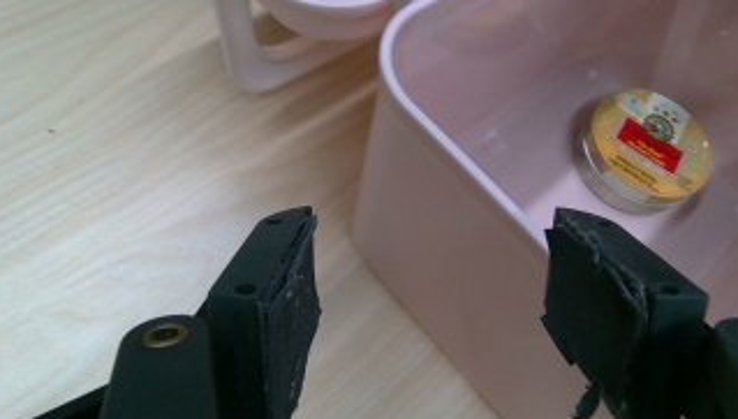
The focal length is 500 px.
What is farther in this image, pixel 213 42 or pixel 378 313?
pixel 213 42

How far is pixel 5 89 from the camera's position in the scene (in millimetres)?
258

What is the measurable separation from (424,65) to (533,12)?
0.213 ft

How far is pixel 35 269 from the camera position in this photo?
0.223 metres

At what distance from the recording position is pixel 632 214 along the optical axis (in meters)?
0.273

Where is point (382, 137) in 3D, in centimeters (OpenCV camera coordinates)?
(0.4, -2.1, 15.1)

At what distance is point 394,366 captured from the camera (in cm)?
22.4

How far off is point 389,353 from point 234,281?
163 mm

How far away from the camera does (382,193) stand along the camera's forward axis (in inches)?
6.88

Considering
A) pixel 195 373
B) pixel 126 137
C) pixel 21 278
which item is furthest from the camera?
pixel 126 137

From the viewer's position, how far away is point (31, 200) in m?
0.235

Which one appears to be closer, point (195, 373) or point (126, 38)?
point (195, 373)

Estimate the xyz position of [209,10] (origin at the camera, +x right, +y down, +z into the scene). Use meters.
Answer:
(-0.092, -0.115, 0.298)

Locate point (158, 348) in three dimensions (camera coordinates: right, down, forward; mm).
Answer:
(-28, 18, 67)

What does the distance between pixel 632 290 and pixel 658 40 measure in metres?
0.260

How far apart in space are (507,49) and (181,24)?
0.184 meters

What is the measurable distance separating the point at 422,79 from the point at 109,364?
0.171m

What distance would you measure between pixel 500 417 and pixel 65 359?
0.612 ft

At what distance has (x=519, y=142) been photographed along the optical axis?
11.14 inches

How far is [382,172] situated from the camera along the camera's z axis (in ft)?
0.541

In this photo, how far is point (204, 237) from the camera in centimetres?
23.9

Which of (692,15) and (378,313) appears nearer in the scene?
(378,313)

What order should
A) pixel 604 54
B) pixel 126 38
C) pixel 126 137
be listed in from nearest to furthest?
pixel 126 137 → pixel 126 38 → pixel 604 54
